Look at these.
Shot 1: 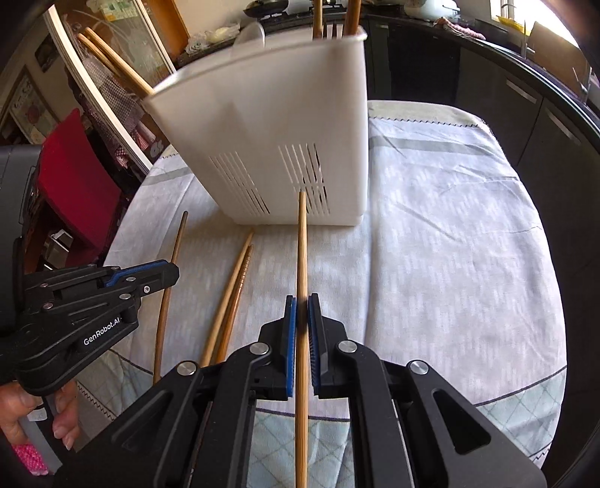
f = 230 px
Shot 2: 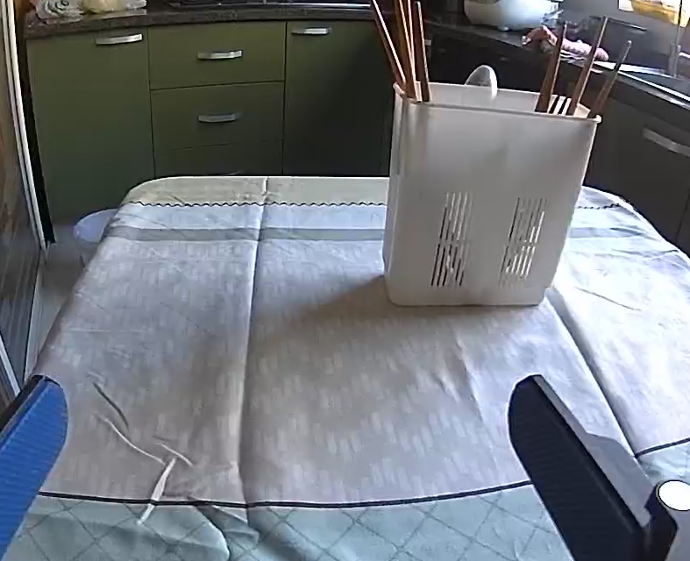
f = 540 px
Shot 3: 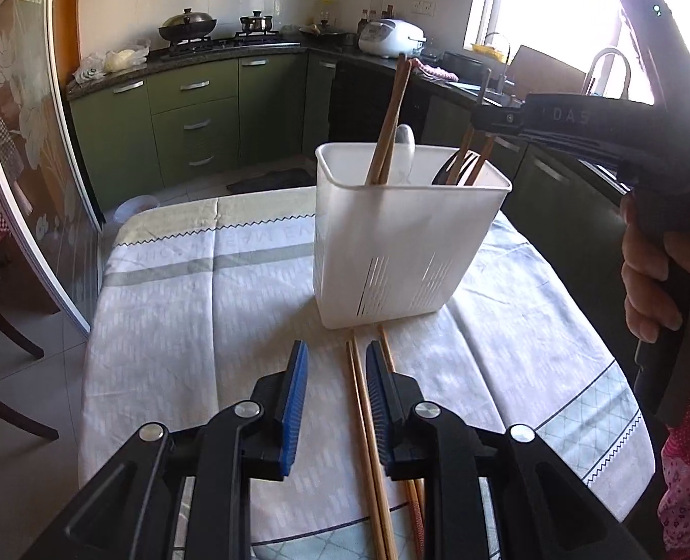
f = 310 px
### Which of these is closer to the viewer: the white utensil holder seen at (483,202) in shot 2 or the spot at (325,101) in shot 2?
The white utensil holder seen at (483,202) in shot 2, it seems.

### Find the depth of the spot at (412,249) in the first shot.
It's about 180 mm away.

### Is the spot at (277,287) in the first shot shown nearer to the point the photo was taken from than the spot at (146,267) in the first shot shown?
no

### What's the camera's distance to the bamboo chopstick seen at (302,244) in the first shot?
Roughly 142 mm.

